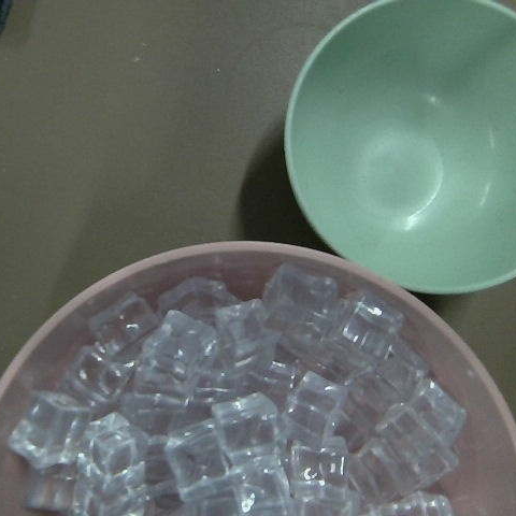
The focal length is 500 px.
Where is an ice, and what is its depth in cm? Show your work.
Location: (47, 435)
Opposite edges: (33, 466), (70, 396)
Apparent size = √((70 - 33)² + (466 - 396)²) = 79 px
Real size ≈ 3.2 cm
Depth = focal length × real size / apparent size = 500 × 3.2 / 79 = 20.3 cm
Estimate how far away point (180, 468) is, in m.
0.210
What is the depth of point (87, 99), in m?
0.279
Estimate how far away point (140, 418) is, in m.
0.209
